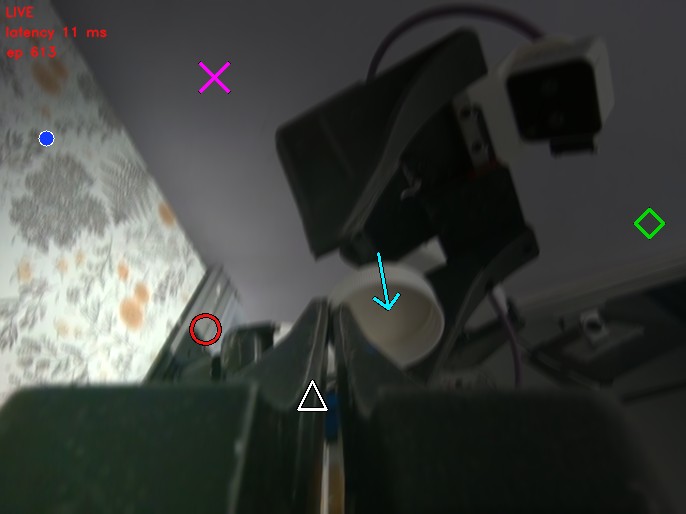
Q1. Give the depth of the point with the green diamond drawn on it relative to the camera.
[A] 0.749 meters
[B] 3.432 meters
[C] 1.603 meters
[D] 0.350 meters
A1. [A] 0.749 meters

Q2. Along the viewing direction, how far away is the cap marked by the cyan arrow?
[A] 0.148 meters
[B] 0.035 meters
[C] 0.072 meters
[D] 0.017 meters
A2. [A] 0.148 meters

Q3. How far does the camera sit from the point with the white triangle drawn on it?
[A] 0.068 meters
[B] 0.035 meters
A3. [A] 0.068 meters

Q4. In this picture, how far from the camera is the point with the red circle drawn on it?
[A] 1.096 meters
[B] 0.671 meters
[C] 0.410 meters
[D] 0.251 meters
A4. [B] 0.671 meters

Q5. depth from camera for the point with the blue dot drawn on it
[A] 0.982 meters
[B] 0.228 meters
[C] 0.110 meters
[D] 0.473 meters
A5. [D] 0.473 meters

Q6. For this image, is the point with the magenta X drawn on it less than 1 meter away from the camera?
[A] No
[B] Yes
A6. [B] Yes

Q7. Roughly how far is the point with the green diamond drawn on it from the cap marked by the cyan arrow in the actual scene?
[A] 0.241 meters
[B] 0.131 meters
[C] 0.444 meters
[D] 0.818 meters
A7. [D] 0.818 meters

